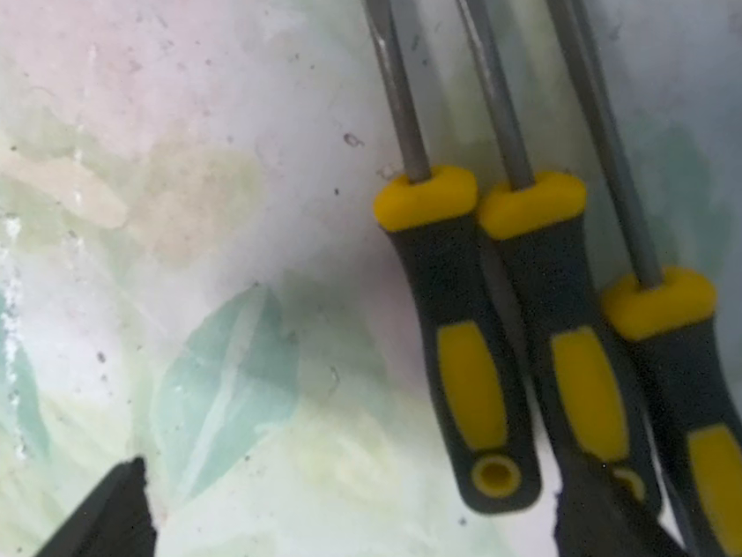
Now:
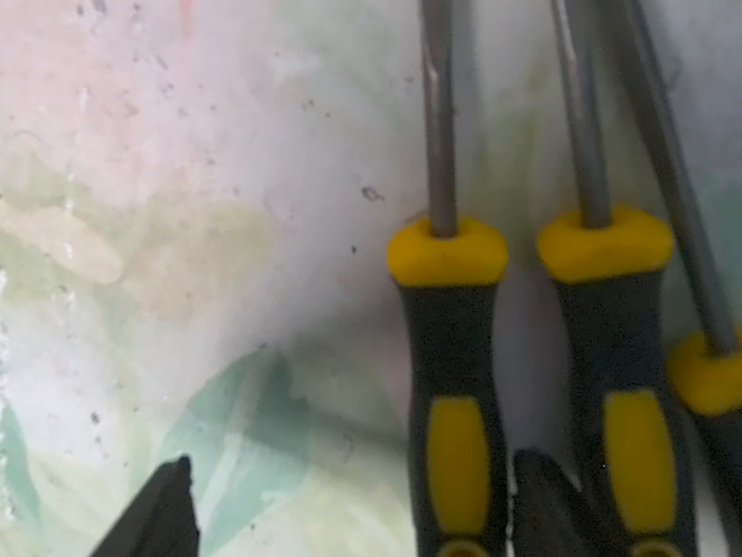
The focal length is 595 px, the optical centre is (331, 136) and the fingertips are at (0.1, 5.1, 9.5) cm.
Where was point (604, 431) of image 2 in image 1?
[553, 367]
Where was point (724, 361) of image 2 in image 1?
[650, 293]
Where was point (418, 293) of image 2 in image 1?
[402, 234]
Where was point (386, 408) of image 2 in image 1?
[368, 340]
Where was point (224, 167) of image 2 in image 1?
[219, 117]
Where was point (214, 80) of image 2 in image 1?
[210, 37]
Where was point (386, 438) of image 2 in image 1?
[369, 369]
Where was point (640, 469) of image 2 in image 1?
[590, 402]
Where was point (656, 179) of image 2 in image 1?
[588, 131]
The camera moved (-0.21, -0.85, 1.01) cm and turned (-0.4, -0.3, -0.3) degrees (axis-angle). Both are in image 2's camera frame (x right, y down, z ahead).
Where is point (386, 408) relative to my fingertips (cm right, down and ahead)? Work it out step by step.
Match in image 1: (368, 340)
Lens distortion: small
Without the rotation = (368, 340) rotated by (0.4, 0.3, 0.3) degrees = (370, 336)
Disparity in y = 336 - 408 = -72 px
Pixels from centre = 336 - 136 = 200 px
Depth = (focal length × move down - pixels from centre × move ahead) / disparity = (595 × (-0.85) - 200 × 1.01) / (-72) = (-505.75 - 202) / (-72) = -707.75 / (-72) = 9.8 cm
Right of the camera ≈ 0.9 cm
Down from the camera ≈ 4.2 cm
From the fingertips = (right, down, depth) - fingertips = (0.9, 4.2, 9.8) - (0.1, 5.1, 9.5) = (0.8, -0.9, 0.3) cm
Between the fingers? maybe
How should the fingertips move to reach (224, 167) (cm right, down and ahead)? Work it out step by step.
Match in image 1: (219, 117)
Lens distortion: small
Without the rotation = (219, 117) rotated by (0.4, 0.3, 0.3) degrees = (222, 112)
Disparity in y = 112 - 167 = -55 px
Pixels from centre = 112 - 136 = -24 px
Depth = (focal length × move down - pixels from centre × move ahead) / disparity = (595 × (-0.85) - (-24) × 1.01) / (-55) = (-505.75 - (-24.24)) / (-55) = -481.51 / (-55) = 8.8 cm
Right of the camera = (x - centre x) × depth / focal length = (224 - 331) × 8.8 / 595 = -1.6 cm
Down from the camera = (y - centre y) × depth / focal length = (167 - 136) × 8.8 / 595 = 0.5 cm
From the fingertips = (right, down, depth) - fingertips = (-1.6, 0.5, 8.8) - (0.1, 5.1, 9.5) = (-1.7, -4.6, -0.7) cm
Between the fingers? no
